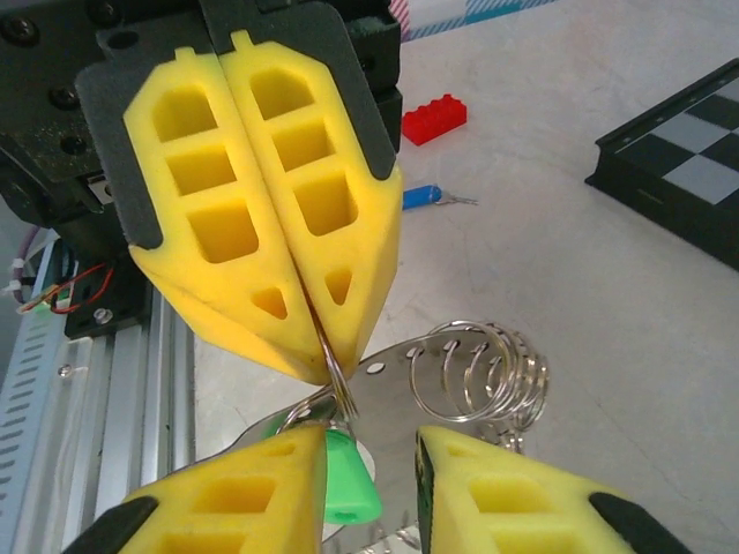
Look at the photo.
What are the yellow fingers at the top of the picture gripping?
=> A thin metal utensil, like a fork
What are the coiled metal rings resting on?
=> A shiny metal surface with holes in it
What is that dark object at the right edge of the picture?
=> It is a black box with a checkered top, like a chessboard.
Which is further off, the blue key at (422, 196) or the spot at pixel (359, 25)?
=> the blue key at (422, 196)
